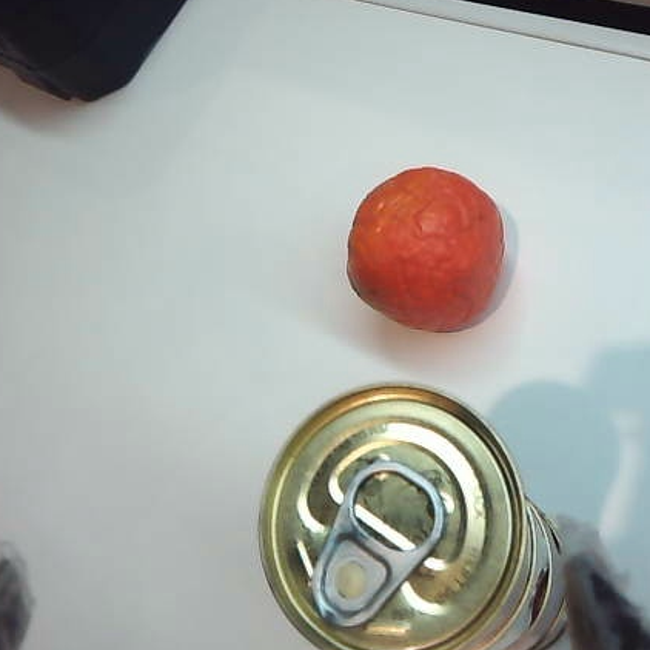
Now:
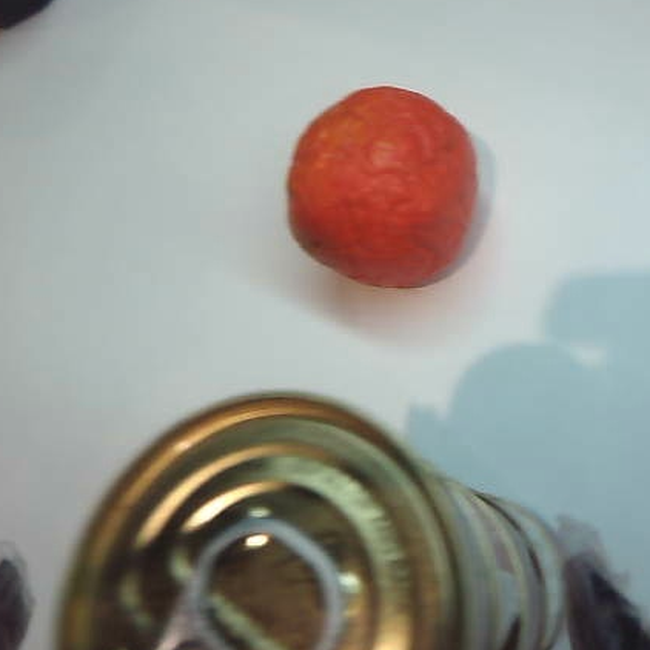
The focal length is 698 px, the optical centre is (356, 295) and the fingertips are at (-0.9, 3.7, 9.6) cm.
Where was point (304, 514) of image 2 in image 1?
[415, 460]
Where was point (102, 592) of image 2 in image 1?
[287, 503]
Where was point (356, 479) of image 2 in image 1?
[449, 439]
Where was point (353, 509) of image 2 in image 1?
[447, 456]
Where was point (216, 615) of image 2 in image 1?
[361, 519]
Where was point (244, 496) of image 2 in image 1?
[374, 448]
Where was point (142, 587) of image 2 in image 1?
[309, 503]
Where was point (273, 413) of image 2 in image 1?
[394, 397]
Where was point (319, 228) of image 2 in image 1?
[377, 280]
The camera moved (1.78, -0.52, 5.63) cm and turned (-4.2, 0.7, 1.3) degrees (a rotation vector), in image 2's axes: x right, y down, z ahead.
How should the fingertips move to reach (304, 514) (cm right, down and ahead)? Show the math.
In image 1: (415, 460)
Lens distortion: small
Without the rotation = (415, 460) rotated by (4.2, -0.7, -1.3) degrees = (409, 405)
Parallax in y = 405 − 514 = -109 px
Pixels from centre = 405 − 295 = 110 px
Depth = (focal length × move down − pixels from centre × move ahead) / parallax = (698 × (-0.52) − 110 × 5.63) / (-109) = (-362.96 − 619.3) / (-109) = -982.26 / (-109) = 9.0 cm
Right of the camera = (x − centre x) × depth / focal length = (304 − 356) × 9.0 / 698 = -0.7 cm
Down from the camera = (y − centre y) × depth / focal length = (514 − 295) × 9.0 / 698 = 2.8 cm
Offset = (right, down, depth) − fingertips = (-0.7, 2.8, 9.0) − (-0.9, 3.7, 9.6) = (0.2, -0.9, -0.6) cm
Between the fingers? maybe
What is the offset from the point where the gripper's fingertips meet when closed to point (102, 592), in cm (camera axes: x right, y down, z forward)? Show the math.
In image 1: (287, 503)
Lens distortion: small
Without the rotation = (287, 503) rotated by (4.2, -0.7, -1.3) degrees = (284, 450)
Parallax in x = 284 − 102 = 182 px
Pixels from centre = 284 − 356 = -72 px
Depth = (focal length × move right − pixels from centre × move ahead) / parallax = (698 × 1.78 − (-72) × 5.63) / 182 = (1242.44 − (-405.36)) / 182 = 1647.8 / 182 = 9.1 cm
Right of the camera = (x − centre x) × depth / focal length = (102 − 356) × 9.1 / 698 = -3.3 cm
Down from the camera = (y − centre y) × depth / focal length = (592 − 295) × 9.1 / 698 = 3.9 cm
Offset = (right, down, depth) − fingertips = (-3.3, 3.9, 9.1) − (-0.9, 3.7, 9.6) = (-2.4, 0.2, -0.5) cm
Between the fingers? maybe
